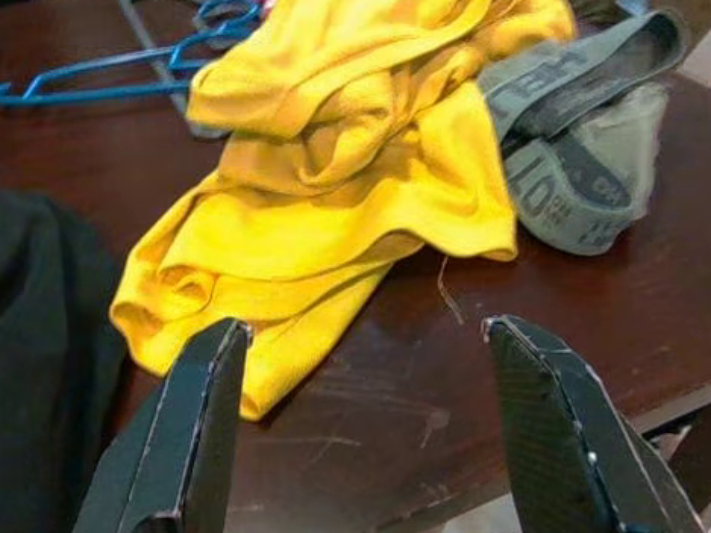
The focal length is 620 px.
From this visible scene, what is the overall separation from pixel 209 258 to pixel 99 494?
0.904 ft

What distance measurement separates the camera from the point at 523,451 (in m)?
0.093

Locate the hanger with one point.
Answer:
(100, 74)

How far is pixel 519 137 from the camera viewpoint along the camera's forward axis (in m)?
0.368

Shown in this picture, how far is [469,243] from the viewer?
332mm

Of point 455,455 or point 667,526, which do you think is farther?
point 455,455

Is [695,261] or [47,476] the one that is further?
[695,261]

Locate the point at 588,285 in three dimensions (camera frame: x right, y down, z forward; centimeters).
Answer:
(11.7, 1.0, 32.0)

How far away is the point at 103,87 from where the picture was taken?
21.06 inches

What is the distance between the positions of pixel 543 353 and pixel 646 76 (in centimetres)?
30.9

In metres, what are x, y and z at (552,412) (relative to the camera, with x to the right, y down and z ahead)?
(0.026, 0.019, 0.083)

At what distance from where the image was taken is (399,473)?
0.830ft

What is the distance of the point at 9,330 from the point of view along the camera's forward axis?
25.7 centimetres

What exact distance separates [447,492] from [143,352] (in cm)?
15.9

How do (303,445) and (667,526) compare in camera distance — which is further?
(303,445)

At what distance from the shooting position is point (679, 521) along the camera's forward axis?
0.065m

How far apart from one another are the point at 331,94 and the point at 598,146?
14.7 cm

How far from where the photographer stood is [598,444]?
0.074 metres
